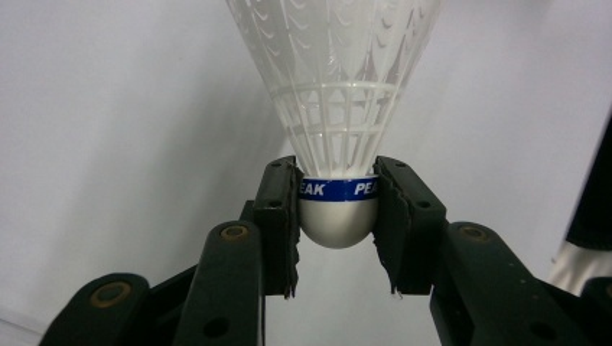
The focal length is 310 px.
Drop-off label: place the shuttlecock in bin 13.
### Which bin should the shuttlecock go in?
It should go in bin 13.

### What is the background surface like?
It is a plain, pale whitish-grey surface.

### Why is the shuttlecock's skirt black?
It isn't black; it's white.

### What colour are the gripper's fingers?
The gripper's fingers are black.

### Estimate the true distance between the spot at pixel (87, 101) and the white plastic shuttlecock at (337, 108).
6.5 in

